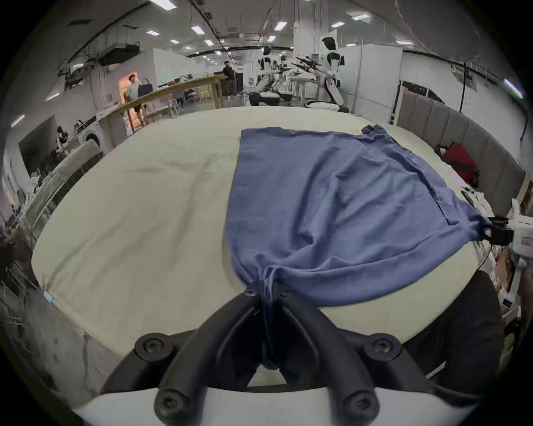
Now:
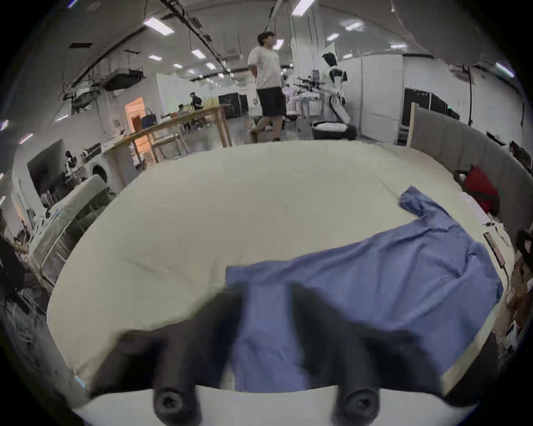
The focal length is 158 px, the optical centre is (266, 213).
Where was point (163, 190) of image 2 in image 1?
[163, 134]
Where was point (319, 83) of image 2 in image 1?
[316, 64]
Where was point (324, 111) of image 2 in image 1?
[320, 93]
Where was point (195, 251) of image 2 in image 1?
[193, 155]
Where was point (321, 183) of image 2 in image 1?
[302, 126]
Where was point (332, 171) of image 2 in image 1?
[314, 122]
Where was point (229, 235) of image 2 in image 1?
[222, 146]
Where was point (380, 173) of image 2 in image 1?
[357, 130]
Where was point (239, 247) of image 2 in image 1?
[230, 150]
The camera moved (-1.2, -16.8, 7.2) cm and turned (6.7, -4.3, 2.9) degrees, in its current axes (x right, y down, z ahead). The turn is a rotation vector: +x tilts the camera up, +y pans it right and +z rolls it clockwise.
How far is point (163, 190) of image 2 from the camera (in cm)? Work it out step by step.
Match in image 1: (163, 134)
Lens distortion: too large to triangulate
Depth: about 54.3 cm
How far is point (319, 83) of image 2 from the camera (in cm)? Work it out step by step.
Match in image 1: (316, 64)
Lens distortion: too large to triangulate
Depth: about 157.5 cm
